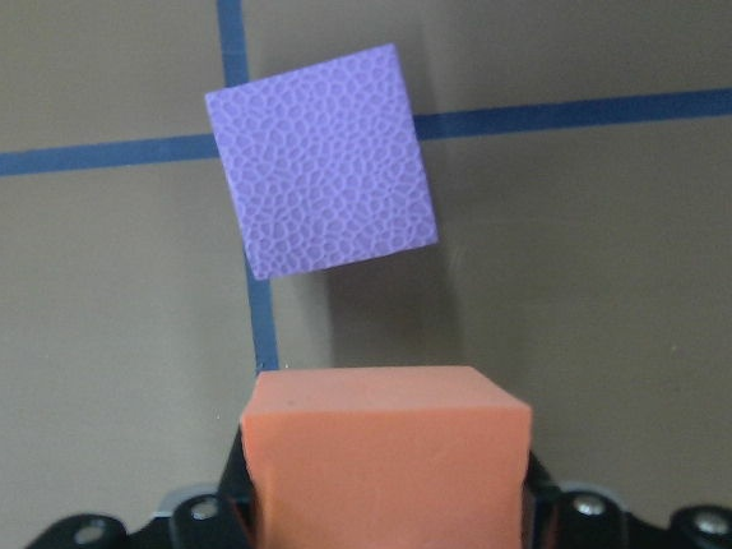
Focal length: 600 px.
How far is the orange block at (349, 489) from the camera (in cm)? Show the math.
Actual span ≈ 5.5 cm
Edges: (255, 489), (520, 489)
Apparent span = 520 - 255 = 265 px
Depth = focal length * actual span / apparent span = 600 * 5.5 / 265 = 12.5 cm
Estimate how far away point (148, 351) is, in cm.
26.4
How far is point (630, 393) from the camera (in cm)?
24.9
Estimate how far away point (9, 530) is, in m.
0.29
